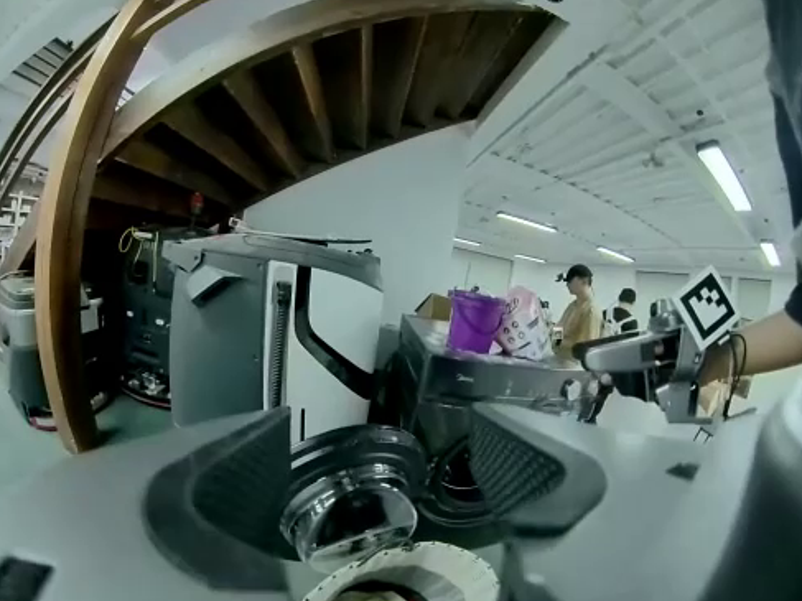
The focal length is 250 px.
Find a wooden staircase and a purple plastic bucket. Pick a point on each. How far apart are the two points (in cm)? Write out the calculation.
Wooden staircase: pixel (351, 73), depth ≈ 94.8 cm
Purple plastic bucket: pixel (475, 313), depth ≈ 67.0 cm
Gap in the image plane ≈ 114.3 cm
Depth gap = 94.8 - 67.0 = 27.8 cm
Distance = √(gap in the image plane² + depth gap²) = √(114.3² + 27.8²) = 117.6 cm
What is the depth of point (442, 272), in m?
2.12
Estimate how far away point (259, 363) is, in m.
0.63
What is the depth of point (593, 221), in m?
3.28
